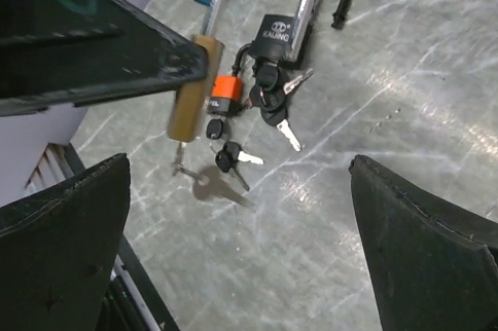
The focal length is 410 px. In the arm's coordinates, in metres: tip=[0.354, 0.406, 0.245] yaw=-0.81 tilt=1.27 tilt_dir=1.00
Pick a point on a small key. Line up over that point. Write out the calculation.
Small key: pixel (276, 119)
Where the gripper would land: (419, 206)
Offset right in the picture ≈ -0.127 m
Offset up in the picture ≈ 0.091 m
Picture right, in the arm's axes = (cos(yaw), sin(yaw)) = (cos(-0.81), sin(-0.81)) = (0.689, -0.724)
Picture up, in the arm's axes = (-sin(yaw), cos(yaw)) = (0.724, 0.689)
Move = offset right * picture right + offset up * picture up = -0.127 * (0.689, -0.724) + 0.091 * (0.724, 0.689) = (-0.022, 0.155) m
Goal = tip + move = (0.354, 0.406) + (-0.022, 0.155) = (0.332, 0.561) m
Length of the move = sqrt((-0.022)^2 + 0.155^2) = 0.157 m
Lined up before moving (within 0.02 m)? 0.157 >= 0.02, so no
